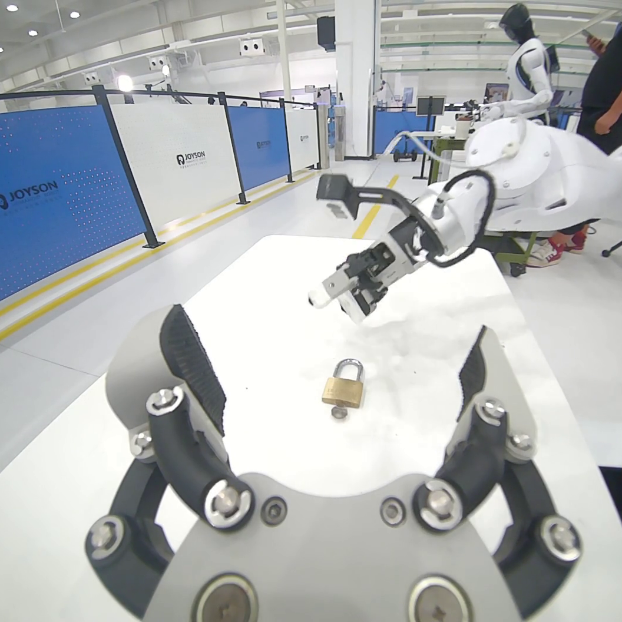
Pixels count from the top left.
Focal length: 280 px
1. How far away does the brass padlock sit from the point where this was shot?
roughly 32.9 cm
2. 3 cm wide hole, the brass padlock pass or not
no
